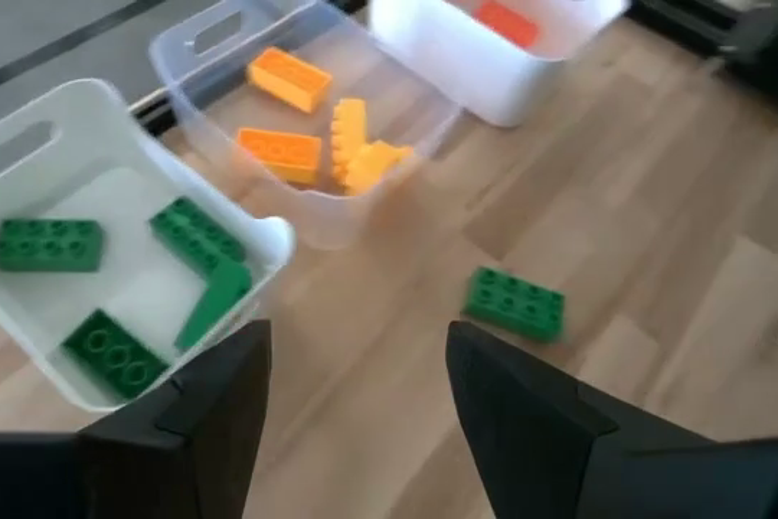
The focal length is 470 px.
Prompt: Is the green block at pixel [512, 303] beyond where the jaws end up after a 0.3 metres advance along their pointing direction? Yes or no?
Response: no

Prompt: Is the orange block at pixel [281, 74] beyond where the jaws end up after a 0.2 metres advance along their pointing direction? Yes or no?
Response: yes

Prompt: how far left right up down to get on the orange block at pixel [281, 74]
(Unit: m) Positive means left and up.
Response: (0.048, 0.072)

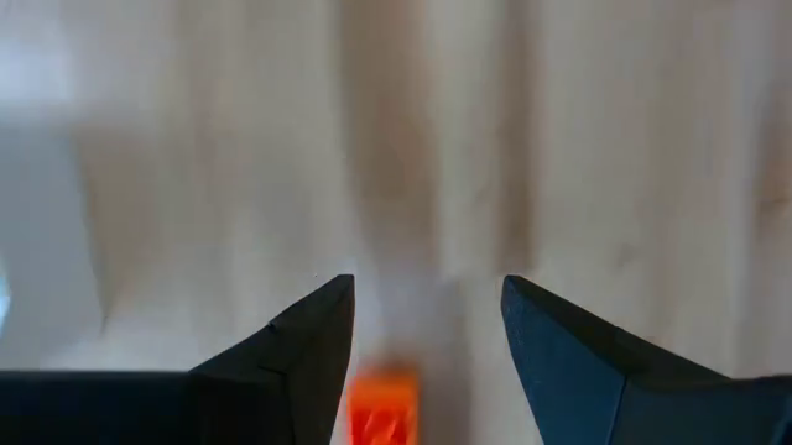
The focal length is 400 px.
Prompt: Is the orange block beyond where the jaws end up after a 0.1 metres advance along their pointing direction? Yes or no?
Response: no

Prompt: how far left right up down to get on the orange block
(Unit: m) Use signs: + is left and up.
Response: (0.017, -0.086)

